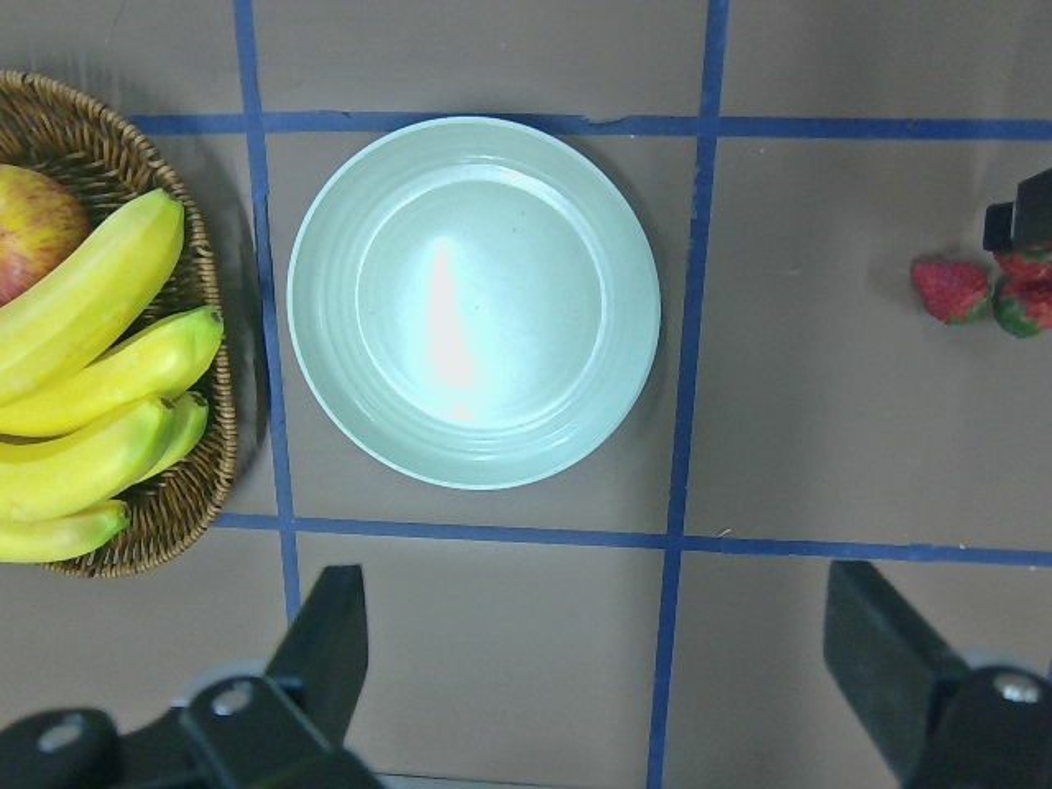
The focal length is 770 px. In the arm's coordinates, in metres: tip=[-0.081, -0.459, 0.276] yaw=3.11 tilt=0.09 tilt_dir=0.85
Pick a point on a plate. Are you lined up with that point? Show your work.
Plate: at (472, 304)
Going straight down, the gripper lands at: (599, 329)
Offset right in the picture ≈ -0.069 m
Offset up in the picture ≈ 0.013 m
Picture right, in the arm's axes = (cos(yaw), sin(yaw)) = (cos(3.11), sin(3.11)) = (-1.000, 0.032)
Picture up, in the arm's axes = (-sin(yaw), cos(yaw)) = (-0.032, -1.000)
Move = offset right * picture right + offset up * picture up = -0.069 * (-1.000, 0.032) + 0.013 * (-0.032, -1.000) = (0.069, -0.015) m
Target = tip + move = (-0.081, -0.459) + (0.069, -0.015) = (-0.012, -0.474) m
Length of the move = sqrt(0.069^2 + (-0.015)^2) = 0.071 m
Lined up (within 0.02 m)? 0.071 >= 0.02, so no
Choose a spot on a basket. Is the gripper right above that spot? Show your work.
Basket: at (59, 132)
Going straight down, the gripper lands at: (599, 329)
Offset right in the picture ≈ -0.282 m
Offset up in the picture ≈ 0.108 m
Picture right, in the arm's axes = (cos(yaw), sin(yaw)) = (cos(3.11), sin(3.11)) = (-1.000, 0.032)
Picture up, in the arm's axes = (-sin(yaw), cos(yaw)) = (-0.032, -1.000)
Move = offset right * picture right + offset up * picture up = -0.282 * (-1.000, 0.032) + 0.108 * (-0.032, -1.000) = (0.279, -0.117) m
Target = tip + move = (-0.081, -0.459) + (0.279, -0.117) = (0.198, -0.576) m
Length of the move = sqrt(0.279^2 + (-0.117)^2) = 0.303 m
Lined up (within 0.02 m)? 0.303 >= 0.02, so no
